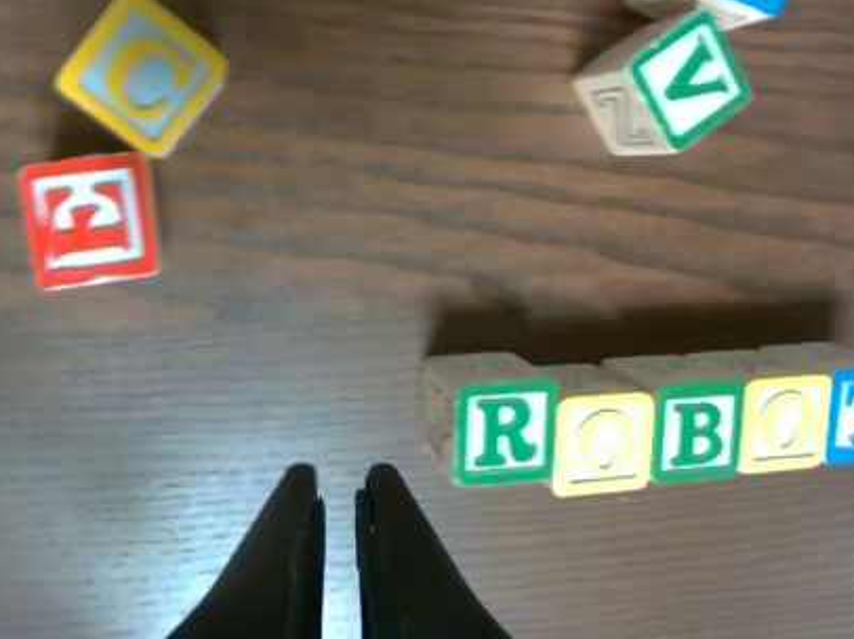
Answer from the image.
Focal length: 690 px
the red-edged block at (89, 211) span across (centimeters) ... 3
